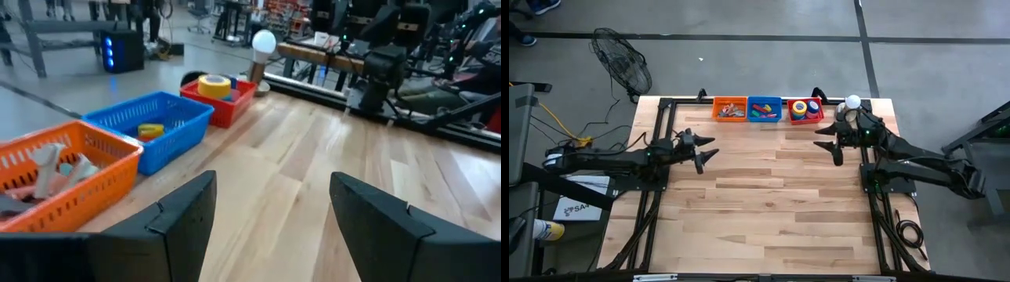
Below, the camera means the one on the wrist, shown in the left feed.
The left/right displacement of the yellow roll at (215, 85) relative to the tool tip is 0.079 meters to the left.
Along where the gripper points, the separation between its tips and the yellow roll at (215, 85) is 0.373 meters.
